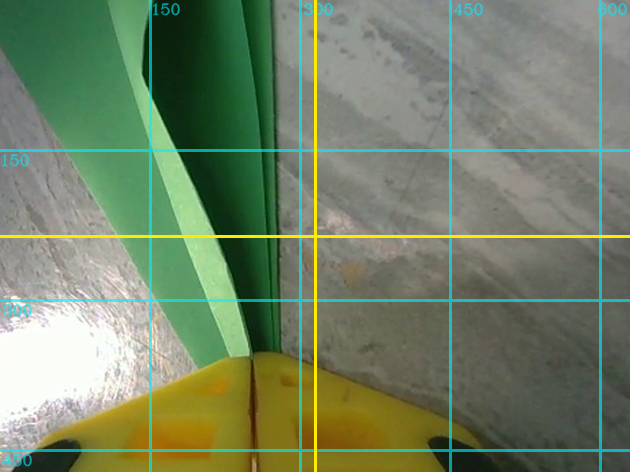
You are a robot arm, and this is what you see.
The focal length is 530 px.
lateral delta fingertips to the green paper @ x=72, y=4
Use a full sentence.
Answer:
Relative to the jaws, the side-to-side position of the green paper @ x=72, y=4 is 40 millimeters to the left.
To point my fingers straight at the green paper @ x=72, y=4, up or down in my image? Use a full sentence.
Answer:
Pointing the TCP at the green paper @ x=72, y=4 means moving it in the image up.
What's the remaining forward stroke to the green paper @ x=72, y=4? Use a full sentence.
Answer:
Ignoring sideways offset, the green paper @ x=72, y=4 is ahead of the fingertips along the tool axis by 52 millimeters.
